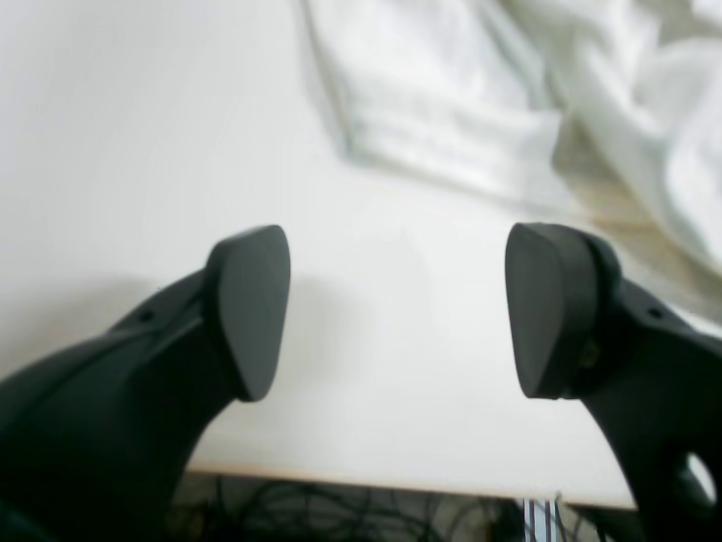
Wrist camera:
Along the viewing direction, how far away is the rumpled shirt near <672, 135>? Reply in plain English.
=> The depth of the rumpled shirt near <672, 135> is 0.145 m.
Along the viewing direction, how far away is the surface at <175, 322>? Reply in plain English.
=> The depth of the surface at <175, 322> is 0.078 m.
Along the viewing direction, how far away is the surface at <471, 162>? Reply in plain English.
=> The depth of the surface at <471, 162> is 0.172 m.
Along the viewing direction, how far away is the surface at <242, 136>? Reply in plain English.
=> The depth of the surface at <242, 136> is 0.195 m.
Along the viewing direction, how far away is the surface at <43, 324>? Reply in plain English.
=> The depth of the surface at <43, 324> is 0.183 m.
Along the viewing direction, how far away is the surface at <480, 220>? Reply in plain English.
=> The depth of the surface at <480, 220> is 0.166 m.
Tell me the distance from the viewpoint to the surface at <548, 490>. Reply in plain English.
=> The surface at <548, 490> has a depth from the camera of 0.136 m.
